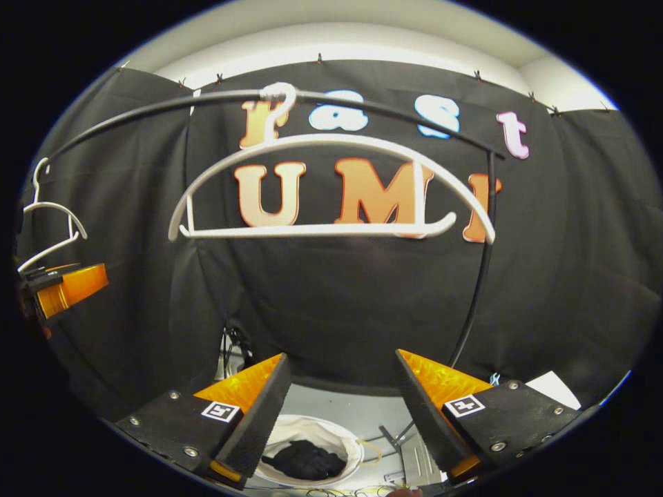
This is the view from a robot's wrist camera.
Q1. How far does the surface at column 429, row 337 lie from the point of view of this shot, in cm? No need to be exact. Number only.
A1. 87

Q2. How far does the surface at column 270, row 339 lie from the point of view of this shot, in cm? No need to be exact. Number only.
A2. 104

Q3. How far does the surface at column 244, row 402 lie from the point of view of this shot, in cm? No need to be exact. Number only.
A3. 8

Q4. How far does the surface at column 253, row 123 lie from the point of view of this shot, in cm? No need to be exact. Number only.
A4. 85

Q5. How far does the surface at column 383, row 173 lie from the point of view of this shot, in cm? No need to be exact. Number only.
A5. 78

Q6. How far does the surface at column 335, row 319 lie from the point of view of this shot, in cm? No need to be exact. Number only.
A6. 93

